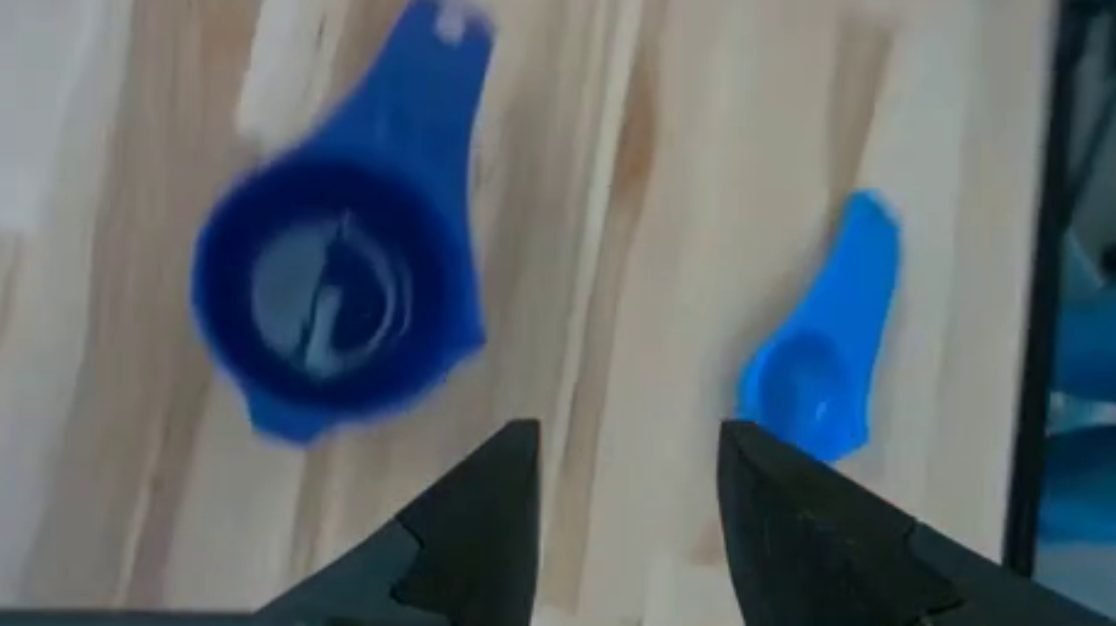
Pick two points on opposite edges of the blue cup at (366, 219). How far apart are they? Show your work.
Physical size ≈ 7.1 cm
Endpoints: (292, 149), (480, 326)
Size in pixels = sqrt((480 - 292)^2 + (326 - 149)^2) = 258 px
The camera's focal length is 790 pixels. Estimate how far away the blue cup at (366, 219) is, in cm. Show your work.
Depth = focal length * physical size / size in pixels = 790 * 7.1 / 258 = 21.7 cm
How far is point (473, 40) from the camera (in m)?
0.246
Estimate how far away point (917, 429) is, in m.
0.352
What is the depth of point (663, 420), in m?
0.303
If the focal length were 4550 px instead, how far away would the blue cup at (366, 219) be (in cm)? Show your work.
Depth = focal length * physical size / size in pixels = 4550 * 7.1 / 258 = 125.2 cm
